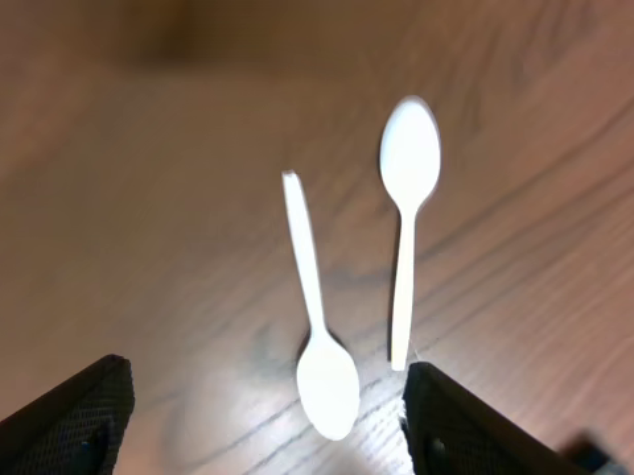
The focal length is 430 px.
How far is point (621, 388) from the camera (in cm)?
27.8
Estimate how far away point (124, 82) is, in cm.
26.2
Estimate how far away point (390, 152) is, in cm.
26.2
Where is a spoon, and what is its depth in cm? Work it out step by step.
Pixel: (411, 136)
Edges: (410, 96), (410, 337)
Apparent span = 337 - 96 = 241 px
Physical span ≈ 15.1 cm
Depth = focal length · physical span / apparent span = 430 · 15.1 / 241 = 26.9 cm
